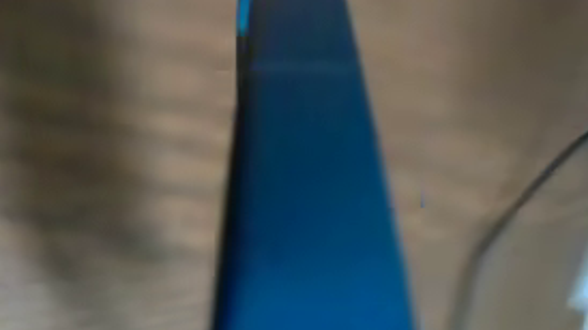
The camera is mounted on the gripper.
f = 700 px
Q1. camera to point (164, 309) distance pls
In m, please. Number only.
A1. 0.215

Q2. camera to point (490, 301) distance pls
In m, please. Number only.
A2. 0.398

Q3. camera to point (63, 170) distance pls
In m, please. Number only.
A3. 0.177

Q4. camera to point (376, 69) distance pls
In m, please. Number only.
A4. 0.257

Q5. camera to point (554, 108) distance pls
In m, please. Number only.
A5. 0.381

